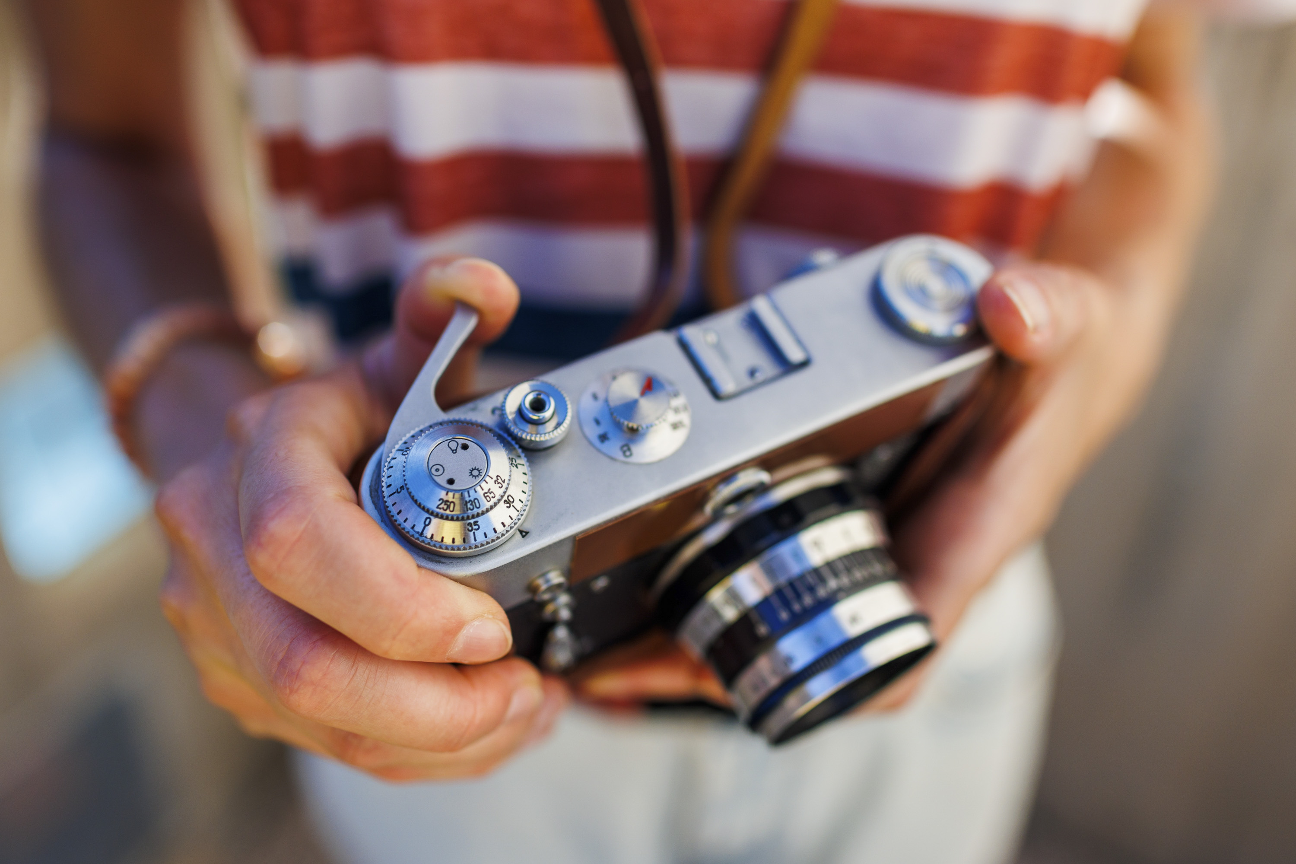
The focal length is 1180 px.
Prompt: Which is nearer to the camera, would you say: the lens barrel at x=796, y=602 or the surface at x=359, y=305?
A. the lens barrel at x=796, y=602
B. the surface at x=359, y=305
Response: A. the lens barrel at x=796, y=602

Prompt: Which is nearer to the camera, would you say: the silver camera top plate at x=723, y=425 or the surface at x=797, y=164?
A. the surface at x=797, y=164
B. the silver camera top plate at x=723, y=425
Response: B. the silver camera top plate at x=723, y=425

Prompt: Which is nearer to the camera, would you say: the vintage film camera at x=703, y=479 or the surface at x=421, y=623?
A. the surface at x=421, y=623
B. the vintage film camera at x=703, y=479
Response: A. the surface at x=421, y=623

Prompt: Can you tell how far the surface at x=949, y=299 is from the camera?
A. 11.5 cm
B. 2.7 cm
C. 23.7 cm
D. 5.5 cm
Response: C. 23.7 cm

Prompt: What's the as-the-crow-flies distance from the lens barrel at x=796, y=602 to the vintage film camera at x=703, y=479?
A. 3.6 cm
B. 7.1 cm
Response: A. 3.6 cm

